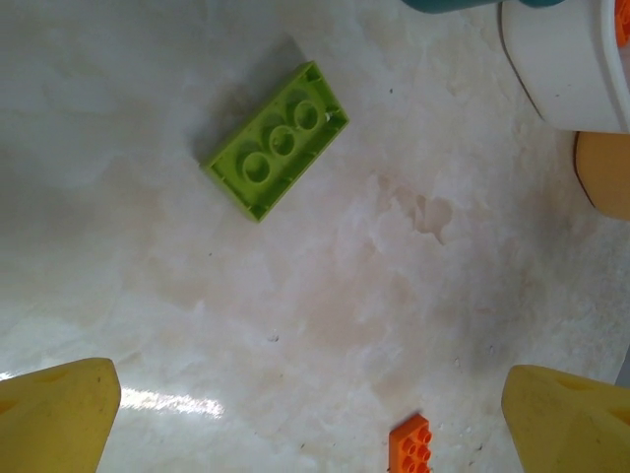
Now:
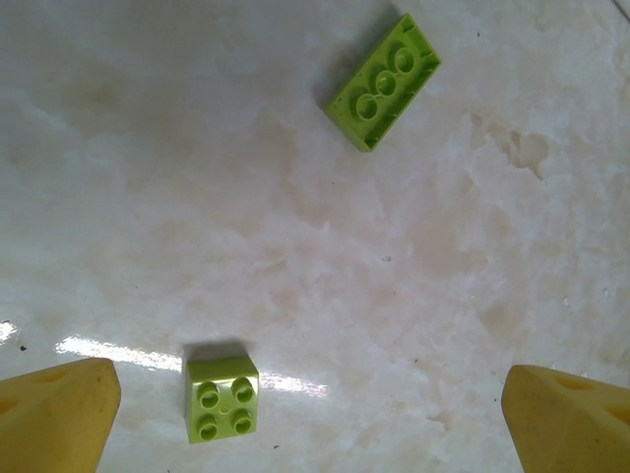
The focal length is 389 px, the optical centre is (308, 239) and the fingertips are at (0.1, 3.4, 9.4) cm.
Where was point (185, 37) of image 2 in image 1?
out of view
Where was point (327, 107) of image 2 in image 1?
[206, 164]
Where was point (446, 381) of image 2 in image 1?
[335, 461]
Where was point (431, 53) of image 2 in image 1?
[338, 110]
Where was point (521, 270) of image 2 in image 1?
[417, 337]
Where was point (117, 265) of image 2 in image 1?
out of view
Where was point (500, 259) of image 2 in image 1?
[398, 328]
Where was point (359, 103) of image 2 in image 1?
[247, 163]
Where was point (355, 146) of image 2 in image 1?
[241, 212]
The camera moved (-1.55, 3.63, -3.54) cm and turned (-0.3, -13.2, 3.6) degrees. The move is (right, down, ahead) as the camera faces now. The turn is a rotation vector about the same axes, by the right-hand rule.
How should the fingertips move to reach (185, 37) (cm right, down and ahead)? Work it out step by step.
Same point in image 1: out of view, so can't triangulate
Estimated depth ≈ 16.4 cm
Right of the camera = (x − centre x) × depth ÷ focal length = (185 − 308) × 16.4 ÷ 389 = -5.2 cm
Down from the camera = (y − centre y) × depth ÷ focal length = (37 − 239) × 16.4 ÷ 389 = -8.5 cm
Offset = (right, down, depth) − fingertips = (-5.2, -8.5, 16.4) − (0.1, 3.4, 9.4) = (-5.3, -11.9, 7.0) cm
Would the fingertips close on that exact spot? no
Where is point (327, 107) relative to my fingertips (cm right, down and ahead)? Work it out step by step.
Same point in image 1: (206, 164)
Lens distortion: small
Without the rotation = (206, 164) rotated by (0.3, 13.2, -3.6) degrees = (293, 168)
Disparity in y = 168 − 107 = 61 px
Pixels from centre = 168 − 239 = -71 px
Depth = (focal length × move down − pixels from centre × move ahead) ÷ disparity = (389 × 3.63 − (-71) × (-3.54)) ÷ 61 = (1412.07 − 251.34) ÷ 61 = 1160.73 ÷ 61 = 19.0 cm
Right of the camera = (x − centre x) × depth ÷ focal length = (327 − 308) × 19.0 ÷ 389 = 0.9 cm
Down from the camera = (y − centre y) × depth ÷ focal length = (107 − 239) × 19.0 ÷ 389 = -6.4 cm
Offset = (right, down, depth) − fingertips = (0.9, -6.4, 19.0) − (0.1, 3.4, 9.4) = (0.8, -9.8, 9.6) cm
Would the fingertips close on that exact spot? no
